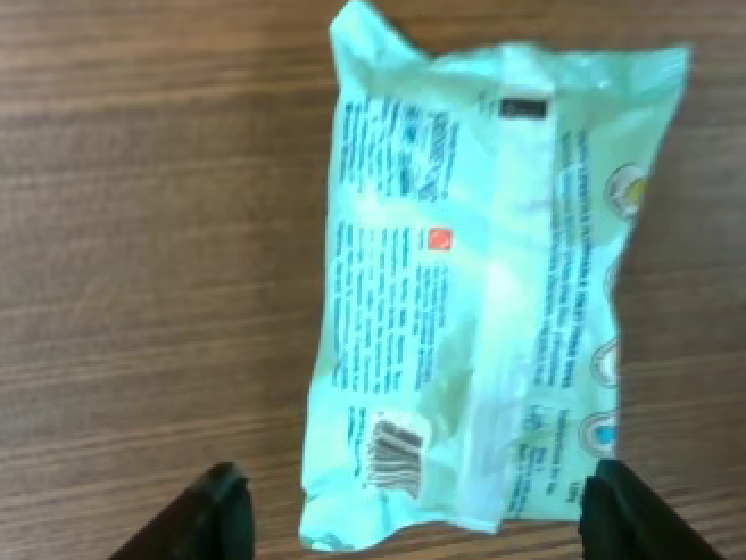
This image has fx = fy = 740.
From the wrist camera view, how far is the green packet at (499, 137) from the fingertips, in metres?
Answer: About 0.073 metres from the green packet at (499, 137).
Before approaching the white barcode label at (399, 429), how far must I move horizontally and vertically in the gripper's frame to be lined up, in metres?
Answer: It's 0.004 metres to the left and 0.028 metres down.
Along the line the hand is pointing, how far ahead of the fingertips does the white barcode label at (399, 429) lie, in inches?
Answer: About 1.8 inches, forward only.
